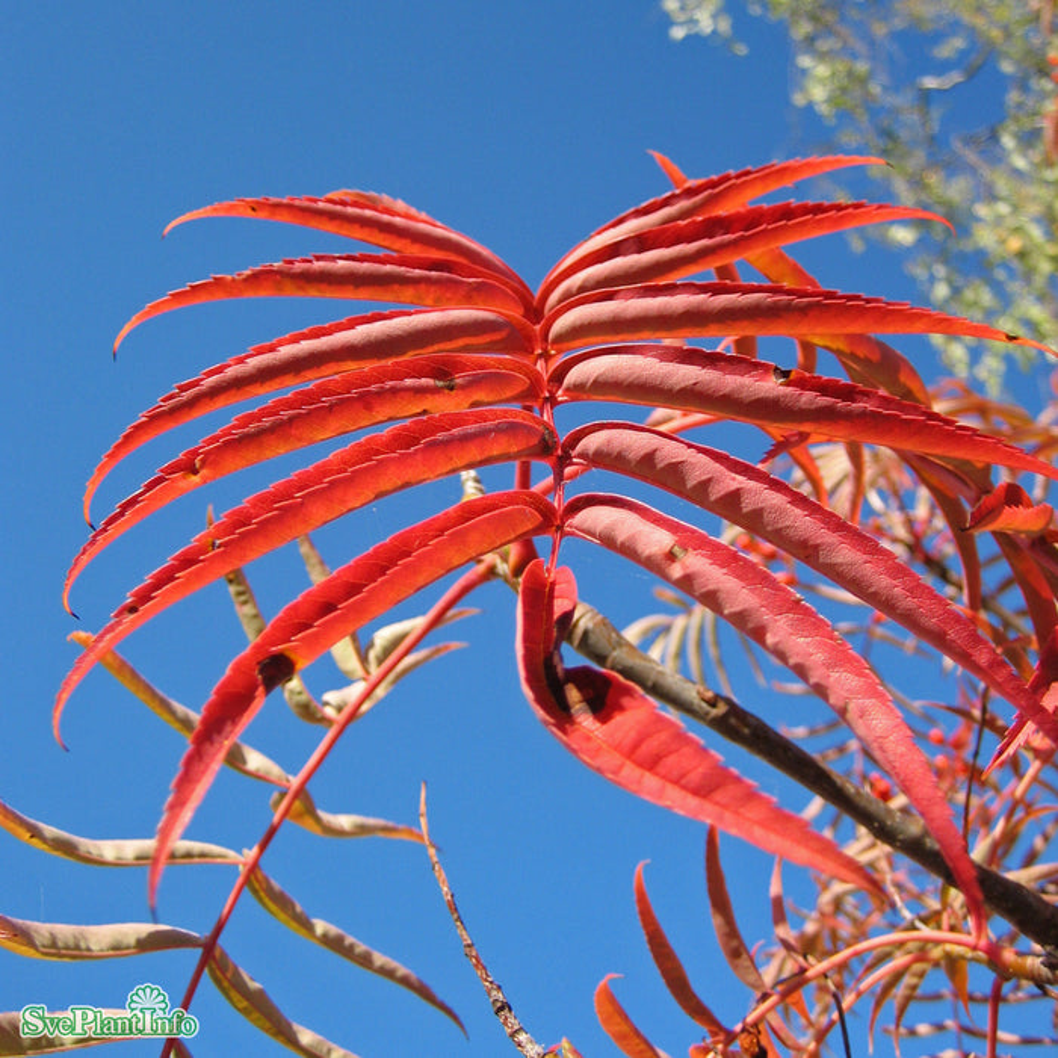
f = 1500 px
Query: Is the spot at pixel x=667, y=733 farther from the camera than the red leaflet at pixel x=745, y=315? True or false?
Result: false
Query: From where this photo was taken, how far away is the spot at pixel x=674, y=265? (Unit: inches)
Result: 11.0 inches
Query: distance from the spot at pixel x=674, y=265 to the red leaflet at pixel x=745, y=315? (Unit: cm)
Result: 2.8 centimeters
